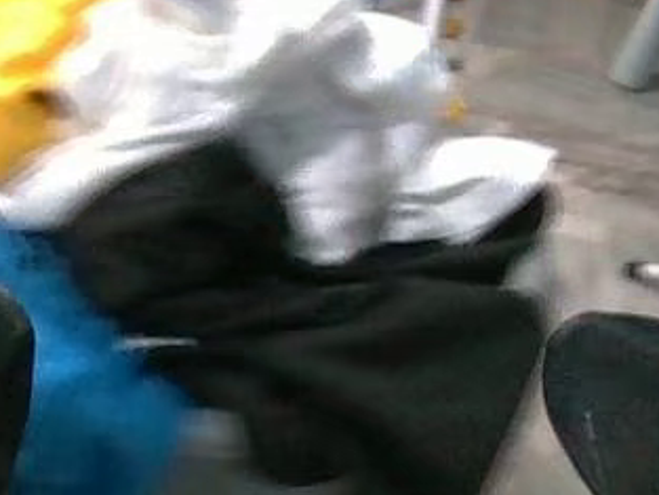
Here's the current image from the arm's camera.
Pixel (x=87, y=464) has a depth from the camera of 32.4 cm.
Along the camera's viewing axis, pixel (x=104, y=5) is 32.2 cm out.
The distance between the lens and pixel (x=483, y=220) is 41.6 cm.
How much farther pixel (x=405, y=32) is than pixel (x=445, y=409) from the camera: 8.4 cm.
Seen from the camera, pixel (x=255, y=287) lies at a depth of 35.0 cm.
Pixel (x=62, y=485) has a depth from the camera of 33.0 cm.
